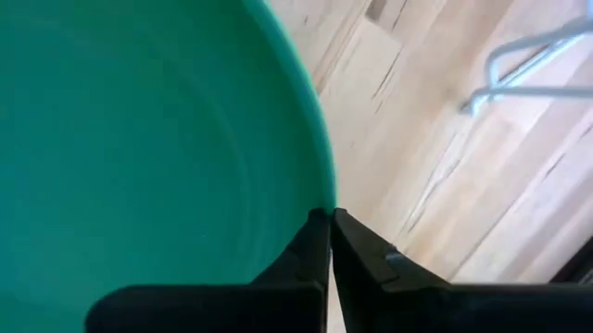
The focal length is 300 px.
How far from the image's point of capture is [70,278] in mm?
151

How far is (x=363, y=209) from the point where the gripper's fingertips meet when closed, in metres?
0.133

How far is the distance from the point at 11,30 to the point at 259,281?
0.457 feet

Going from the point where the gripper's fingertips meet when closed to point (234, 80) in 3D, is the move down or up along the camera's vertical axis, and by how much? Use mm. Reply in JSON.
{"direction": "up", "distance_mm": 53}

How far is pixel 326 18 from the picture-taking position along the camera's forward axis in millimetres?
173

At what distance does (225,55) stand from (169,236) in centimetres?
9.2

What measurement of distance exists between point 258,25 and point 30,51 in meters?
0.093

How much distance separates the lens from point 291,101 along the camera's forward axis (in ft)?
0.385

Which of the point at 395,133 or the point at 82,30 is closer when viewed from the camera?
the point at 82,30

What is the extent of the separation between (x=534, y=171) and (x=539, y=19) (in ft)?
0.420

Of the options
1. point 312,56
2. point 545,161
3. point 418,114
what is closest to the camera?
point 312,56

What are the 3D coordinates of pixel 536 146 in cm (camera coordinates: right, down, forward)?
(20.2, -1.8, 25.1)

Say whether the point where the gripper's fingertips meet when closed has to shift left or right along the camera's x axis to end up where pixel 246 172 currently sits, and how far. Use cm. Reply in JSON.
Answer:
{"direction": "left", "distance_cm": 3.3}

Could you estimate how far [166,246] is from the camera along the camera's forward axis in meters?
0.150

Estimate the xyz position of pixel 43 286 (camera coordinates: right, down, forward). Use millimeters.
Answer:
(-128, 60, 149)

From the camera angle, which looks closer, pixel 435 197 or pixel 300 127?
pixel 300 127

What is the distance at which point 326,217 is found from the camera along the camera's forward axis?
0.314 ft

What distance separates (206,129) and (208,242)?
0.186 ft

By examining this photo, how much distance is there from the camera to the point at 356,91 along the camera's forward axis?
195 mm

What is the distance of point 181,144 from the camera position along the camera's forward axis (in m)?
0.134

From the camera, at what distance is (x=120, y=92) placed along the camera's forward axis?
126 mm

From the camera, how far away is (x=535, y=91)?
0.227 metres

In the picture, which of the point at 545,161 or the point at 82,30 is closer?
the point at 82,30

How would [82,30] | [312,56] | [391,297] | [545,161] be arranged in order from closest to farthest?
[391,297] → [82,30] → [312,56] → [545,161]

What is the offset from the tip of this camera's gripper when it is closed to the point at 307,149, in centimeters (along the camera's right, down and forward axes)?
(-0.7, -2.6, 1.3)

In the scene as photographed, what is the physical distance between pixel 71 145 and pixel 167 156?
4.3 centimetres

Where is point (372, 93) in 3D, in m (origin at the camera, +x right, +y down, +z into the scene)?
(0.049, -0.049, 0.198)
